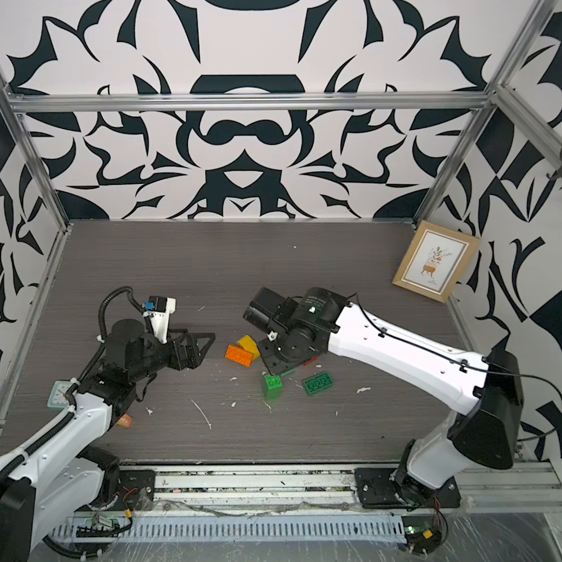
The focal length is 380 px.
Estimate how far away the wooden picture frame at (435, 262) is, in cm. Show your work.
Actual size ≈ 19.8 cm
Opposite edges: (419, 295), (451, 229)
Size in pixels = √((451 - 419)² + (295 - 229)²) = 73 px
Depth = focal length · actual size / size in pixels = 380 · 19.8 / 73 = 103.1 cm
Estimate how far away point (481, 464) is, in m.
0.477
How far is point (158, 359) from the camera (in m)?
0.721
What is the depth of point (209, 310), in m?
1.023
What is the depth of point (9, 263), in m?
0.992
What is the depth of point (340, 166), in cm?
112.4
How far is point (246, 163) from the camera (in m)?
1.108
